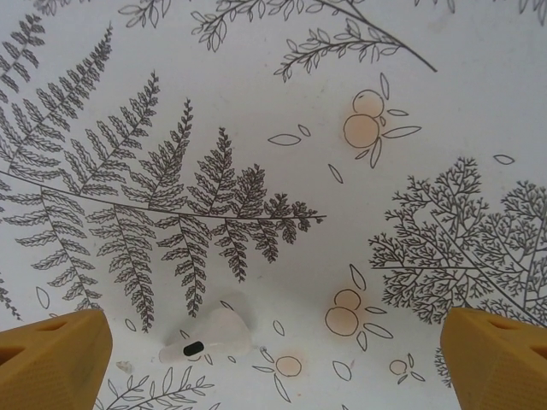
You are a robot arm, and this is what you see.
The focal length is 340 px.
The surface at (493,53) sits 3.6 inches from the camera.
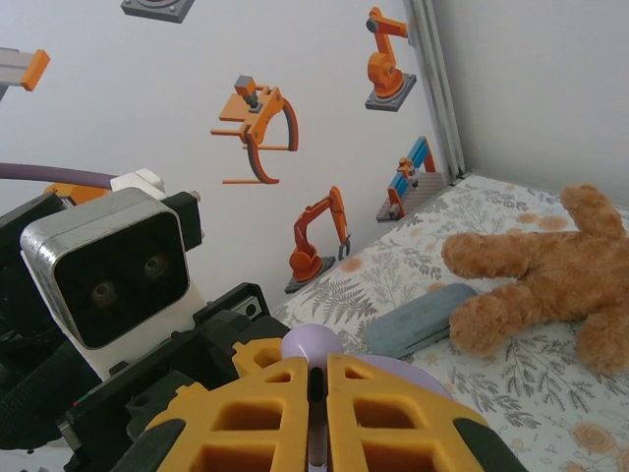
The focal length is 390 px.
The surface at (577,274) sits 16.8 inches from the camera.
